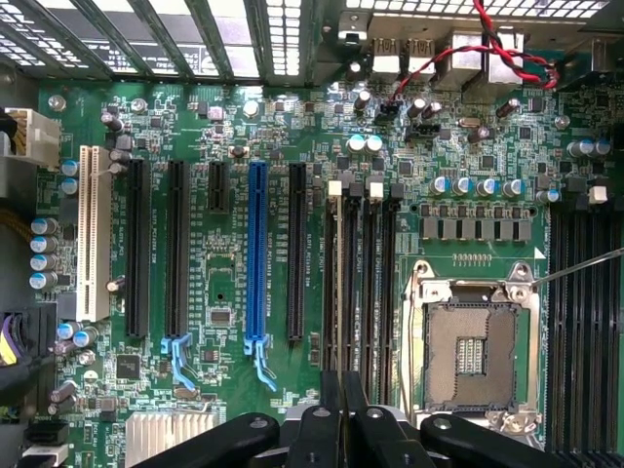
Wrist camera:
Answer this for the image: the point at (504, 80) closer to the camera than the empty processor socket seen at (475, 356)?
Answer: Yes.
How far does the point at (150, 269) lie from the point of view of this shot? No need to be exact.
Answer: Its depth is about 20 centimetres.
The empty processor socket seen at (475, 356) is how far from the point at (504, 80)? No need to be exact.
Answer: I'd say 14 centimetres.
